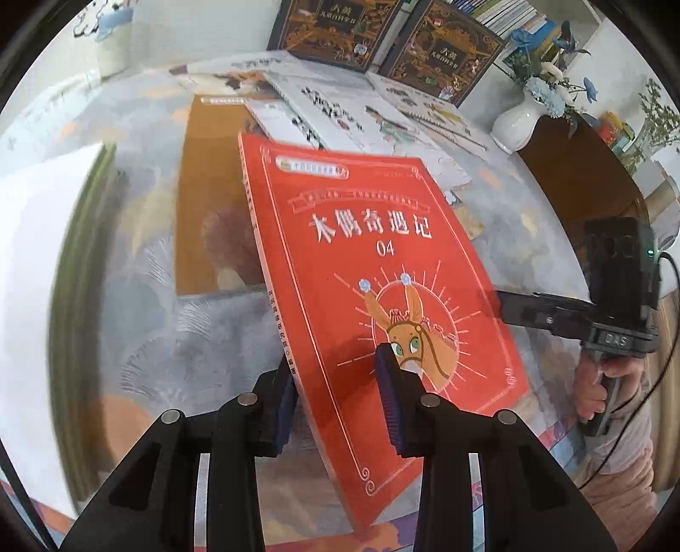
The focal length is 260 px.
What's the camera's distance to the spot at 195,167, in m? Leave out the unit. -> 0.158
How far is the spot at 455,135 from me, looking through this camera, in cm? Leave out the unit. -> 34.8
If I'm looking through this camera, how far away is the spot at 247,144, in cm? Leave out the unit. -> 15.0
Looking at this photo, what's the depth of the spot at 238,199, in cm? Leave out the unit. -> 15.9
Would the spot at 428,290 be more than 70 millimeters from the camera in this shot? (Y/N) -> Y
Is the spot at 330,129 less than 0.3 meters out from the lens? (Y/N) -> Y
